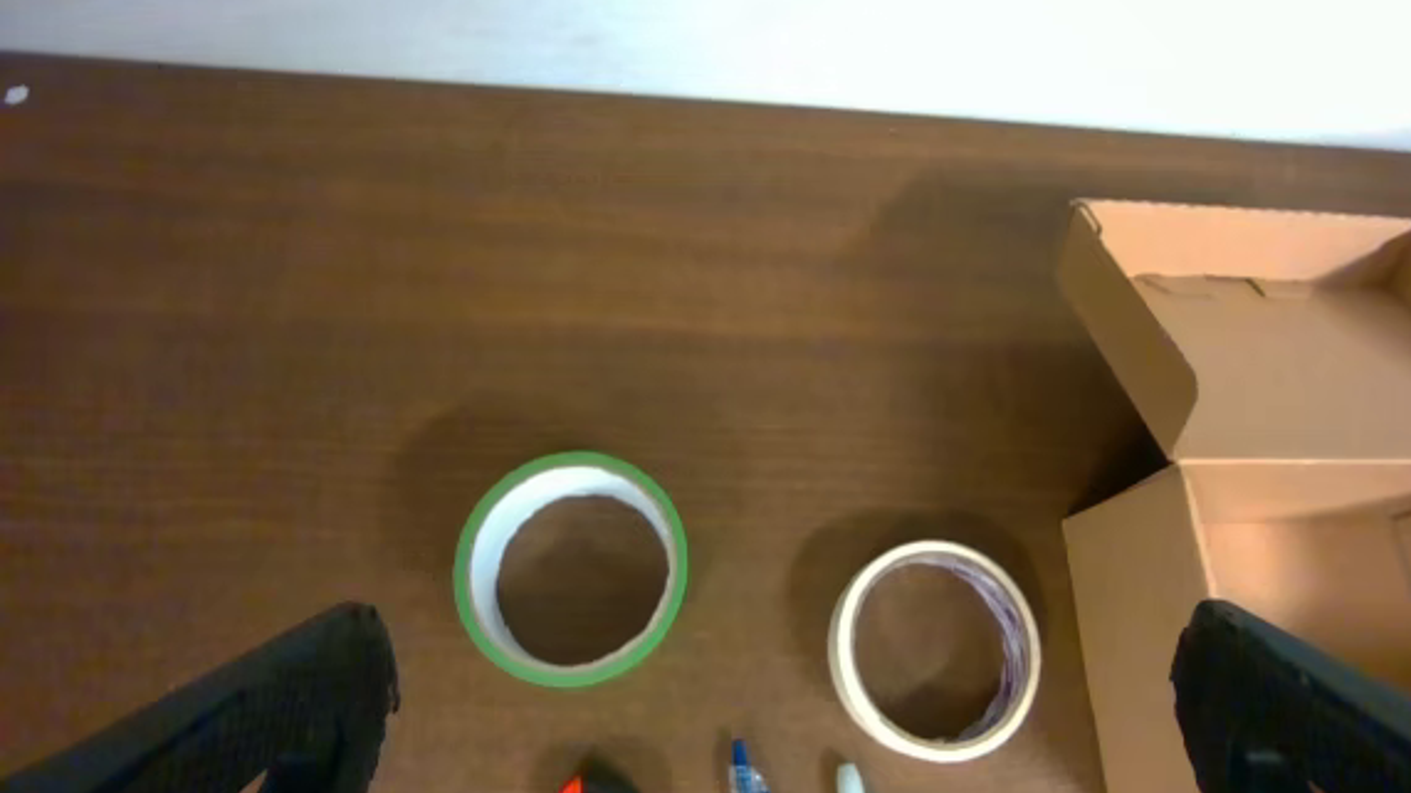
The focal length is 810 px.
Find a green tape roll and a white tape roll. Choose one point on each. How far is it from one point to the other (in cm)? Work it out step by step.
Green tape roll: pixel (574, 475), depth ≈ 33.0 cm
White tape roll: pixel (942, 554), depth ≈ 36.3 cm
Gap across the image ≈ 16.3 cm
Depth gap = 36.3 - 33.0 = 3.3 cm
Distance = √(gap across the image² + depth gap²) = √(16.3² + 3.3²) = 16.6 cm
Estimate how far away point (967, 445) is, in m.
0.409
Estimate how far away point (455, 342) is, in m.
0.392
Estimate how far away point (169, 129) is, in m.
0.414
